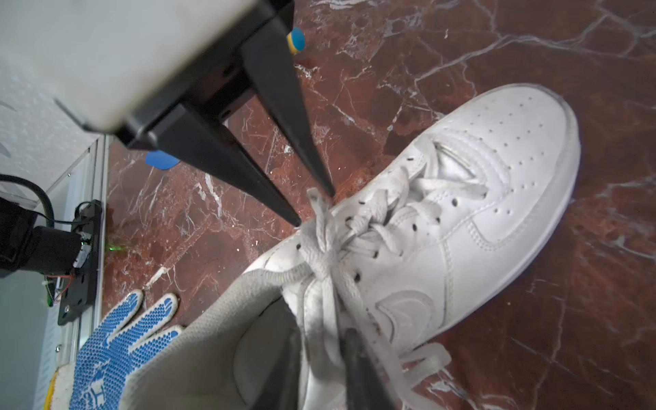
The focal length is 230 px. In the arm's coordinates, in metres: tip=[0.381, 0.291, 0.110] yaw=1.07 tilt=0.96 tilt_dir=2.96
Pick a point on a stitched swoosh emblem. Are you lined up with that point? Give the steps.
Stitched swoosh emblem: pixel (408, 308)
Where the gripper would land if it went straight down: (317, 338)
Offset right in the picture ~ 0.035 m
Offset up in the picture ~ 0.011 m
Picture right, in the arm's axes = (cos(yaw), sin(yaw)) = (cos(1.07), sin(1.07)) = (0.480, 0.877)
Picture up, in the arm's axes = (-sin(yaw), cos(yaw)) = (-0.877, 0.480)
Move = offset right * picture right + offset up * picture up = 0.035 * (0.480, 0.877) + 0.011 * (-0.877, 0.480) = (0.007, 0.036) m
Goal = tip + move = (0.381, 0.291) + (0.007, 0.036) = (0.388, 0.327) m
Length of the move = sqrt(0.007**2 + 0.036**2) = 0.037 m
Lined up (within 0.02 m)? 0.037 >= 0.02, so no
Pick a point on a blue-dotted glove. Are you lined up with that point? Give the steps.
Blue-dotted glove: pixel (117, 349)
Where the gripper would land if it went straight down: (317, 338)
Offset right in the picture ~ -0.313 m
Offset up in the picture ~ -0.023 m
Picture right, in the arm's axes = (cos(yaw), sin(yaw)) = (cos(1.07), sin(1.07)) = (0.480, 0.877)
Picture up, in the arm's axes = (-sin(yaw), cos(yaw)) = (-0.877, 0.480)
Move = offset right * picture right + offset up * picture up = -0.313 * (0.480, 0.877) + (-0.023) * (-0.877, 0.480) = (-0.130, -0.286) m
Goal = tip + move = (0.381, 0.291) + (-0.130, -0.286) = (0.251, 0.005) m
Length of the move = sqrt((-0.130)**2 + (-0.286)**2) = 0.314 m
Lined up (within 0.02 m)? 0.314 >= 0.02, so no
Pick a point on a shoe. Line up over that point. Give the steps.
Shoe: pixel (397, 261)
Where the gripper would land if it went straight down: (317, 338)
Offset right in the picture ~ 0.033 m
Offset up in the picture ~ 0.031 m
Picture right, in the arm's axes = (cos(yaw), sin(yaw)) = (cos(1.07), sin(1.07)) = (0.480, 0.877)
Picture up, in the arm's axes = (-sin(yaw), cos(yaw)) = (-0.877, 0.480)
Move = offset right * picture right + offset up * picture up = 0.033 * (0.480, 0.877) + 0.031 * (-0.877, 0.480) = (-0.011, 0.044) m
Goal = tip + move = (0.381, 0.291) + (-0.011, 0.044) = (0.370, 0.335) m
Length of the move = sqrt((-0.011)**2 + 0.044**2) = 0.045 m
Lined up to begin with (within 0.02 m)? 0.045 >= 0.02, so no
